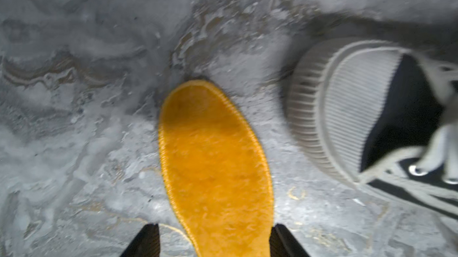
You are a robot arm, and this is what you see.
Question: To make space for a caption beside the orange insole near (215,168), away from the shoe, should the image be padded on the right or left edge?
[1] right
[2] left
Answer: [2] left

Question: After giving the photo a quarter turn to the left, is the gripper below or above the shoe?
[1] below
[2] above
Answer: [1] below

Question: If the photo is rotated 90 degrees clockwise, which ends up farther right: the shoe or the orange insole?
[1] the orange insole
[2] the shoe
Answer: [2] the shoe

